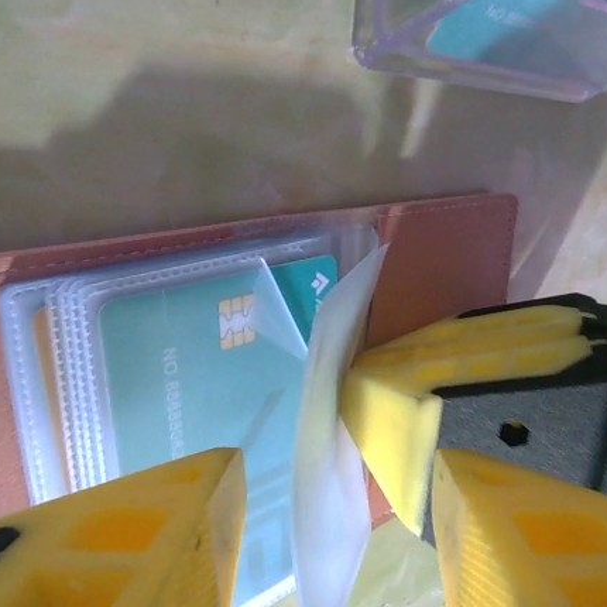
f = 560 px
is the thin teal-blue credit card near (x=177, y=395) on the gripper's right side No.
